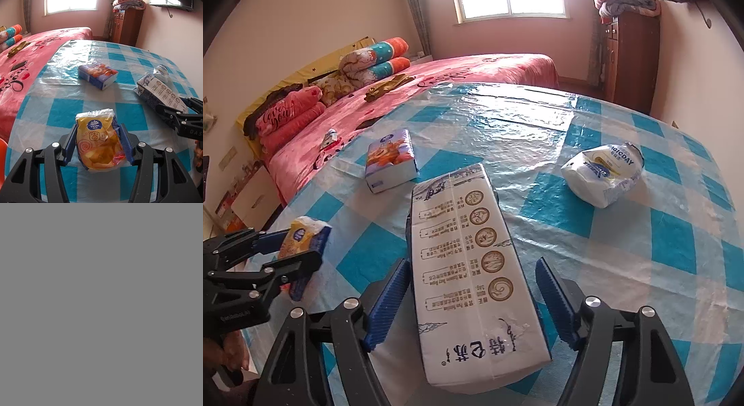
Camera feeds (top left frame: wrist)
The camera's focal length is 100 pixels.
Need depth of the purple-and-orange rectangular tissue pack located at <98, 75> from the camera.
7.0 inches
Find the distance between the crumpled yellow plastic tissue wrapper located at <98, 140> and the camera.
3.9 inches
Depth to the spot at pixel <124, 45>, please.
15.3 inches
